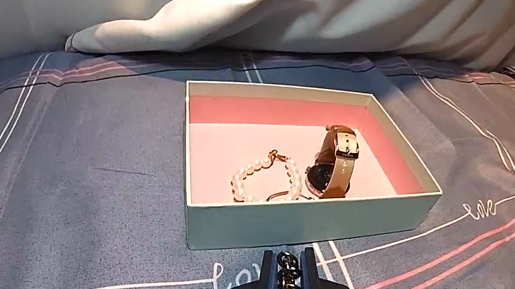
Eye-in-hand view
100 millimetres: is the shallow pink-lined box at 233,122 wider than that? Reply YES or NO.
YES.
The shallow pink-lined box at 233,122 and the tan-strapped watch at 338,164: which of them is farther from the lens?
The shallow pink-lined box.
